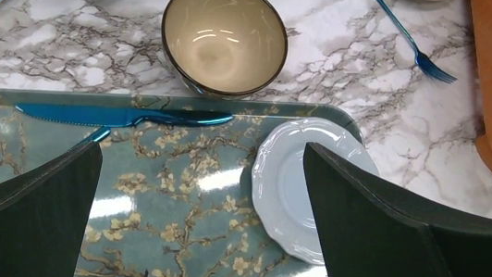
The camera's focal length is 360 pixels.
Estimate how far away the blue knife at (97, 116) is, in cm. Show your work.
Physical size ~ 20.1 cm
Opposite edges: (24, 113), (225, 122)
Size in pixels = sqrt((225 - 24)**2 + (122 - 113)**2) = 201 px
Distance = focal length * physical size / size in pixels = 360 * 20.1 / 201 = 36.0 cm
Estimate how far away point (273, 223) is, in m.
0.350
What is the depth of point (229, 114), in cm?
39.6
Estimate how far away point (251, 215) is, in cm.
36.5
